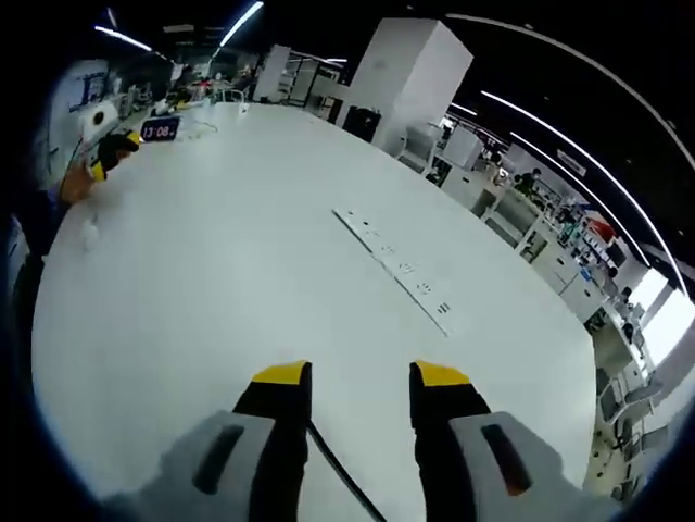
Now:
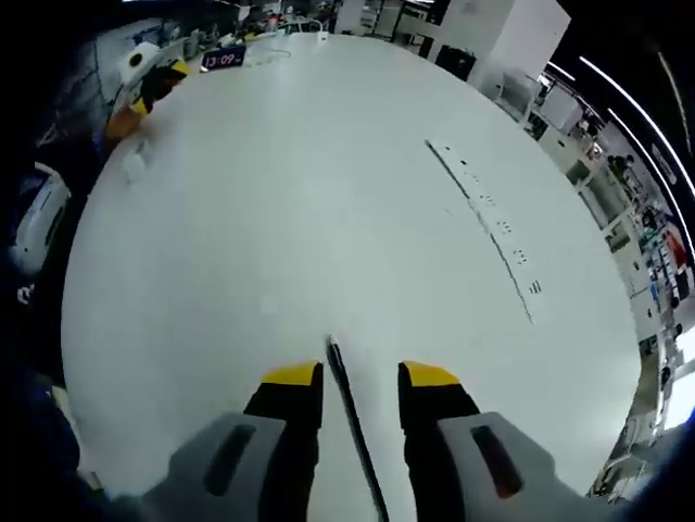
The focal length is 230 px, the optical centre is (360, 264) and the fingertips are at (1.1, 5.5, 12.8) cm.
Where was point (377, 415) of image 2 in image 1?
[332, 438]
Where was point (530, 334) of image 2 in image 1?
[448, 346]
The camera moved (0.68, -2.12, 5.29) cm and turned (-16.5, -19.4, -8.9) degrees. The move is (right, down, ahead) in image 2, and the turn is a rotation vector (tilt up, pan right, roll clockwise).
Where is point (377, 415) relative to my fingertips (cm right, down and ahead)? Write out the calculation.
Same point in image 1: (332, 438)
Lens distortion: too large to triangulate
Depth ≈ 14.1 cm
Right of the camera ≈ 1.3 cm
Down from the camera ≈ 11.0 cm
From the fingertips = (right, down, depth) - fingertips = (1.3, 11.0, 14.1) - (1.1, 5.5, 12.8) = (0.2, 5.5, 1.3) cm
Would the fingertips close on that exact spot? no
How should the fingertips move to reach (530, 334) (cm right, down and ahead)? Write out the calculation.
Same point in image 1: (448, 346)
Lens distortion: too large to triangulate
Depth ≈ 19.7 cm
Right of the camera ≈ 19.2 cm
Down from the camera ≈ 7.8 cm
From the fingertips = (right, down, depth) - fingertips = (19.2, 7.8, 19.7) - (1.1, 5.5, 12.8) = (18.1, 2.3, 6.9) cm
Would the fingertips close on that exact spot? no
